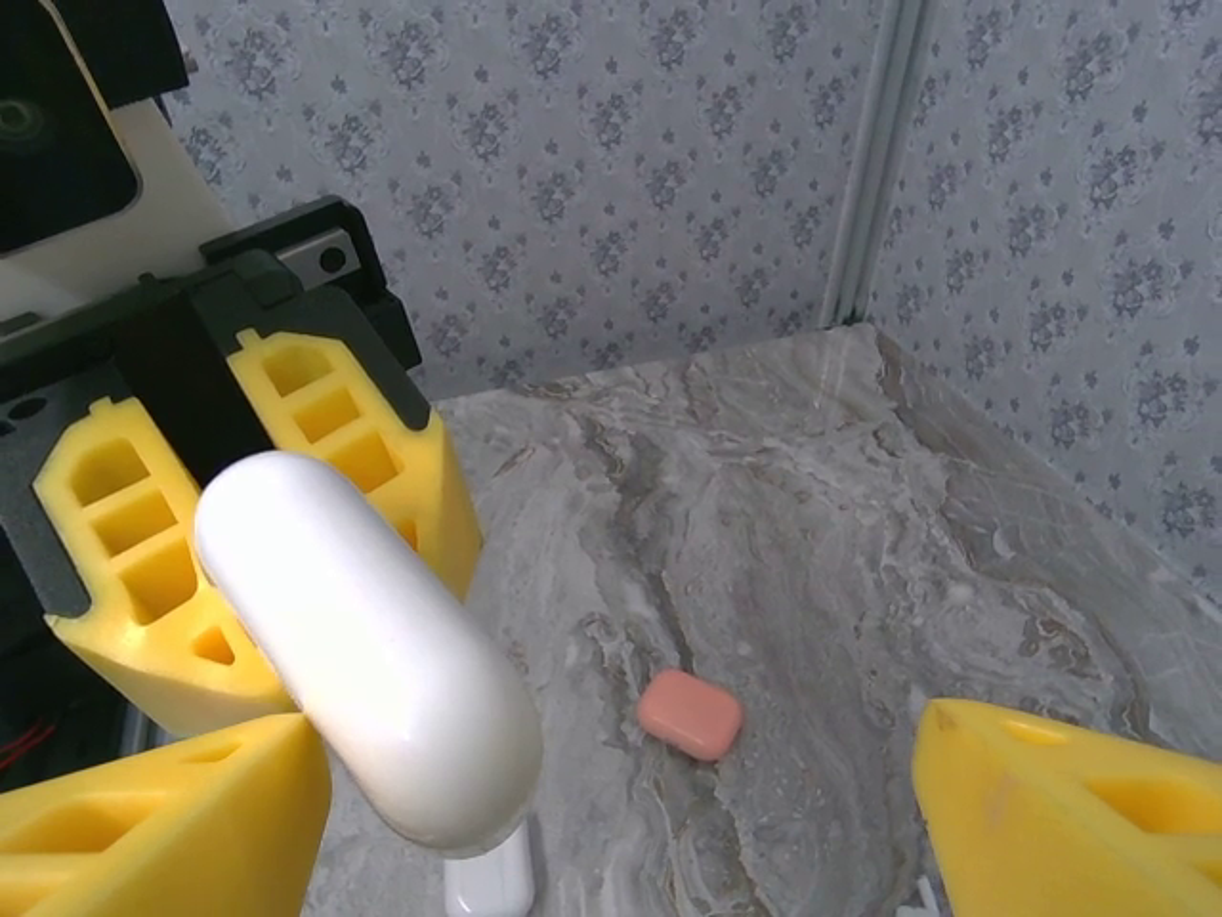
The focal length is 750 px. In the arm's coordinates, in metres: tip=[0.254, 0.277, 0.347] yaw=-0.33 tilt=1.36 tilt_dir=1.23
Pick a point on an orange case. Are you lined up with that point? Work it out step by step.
Orange case: at (690, 713)
Where the gripper would land, going straight down: below the image
Offset right in the image ≈ 0.055 m
Offset up in the image ≈ 0.208 m
Image right, in the arm's axes = (cos(yaw), sin(yaw)) = (cos(-0.33), sin(-0.33)) = (0.946, -0.324)
Image up, in the arm's axes = (-sin(yaw), cos(yaw)) = (0.324, 0.946)
Move = offset right × image right + offset up × image up = 0.055 × (0.946, -0.324) + 0.208 × (0.324, 0.946) = (0.119, 0.179) m
Goal = tip + move = (0.254, 0.277) + (0.119, 0.179) = (0.373, 0.456) m
Distance to move = √(0.119² + 0.179²) = 0.215 m
Lined up (within 0.02 m)? 0.215 ≥ 0.02, so no
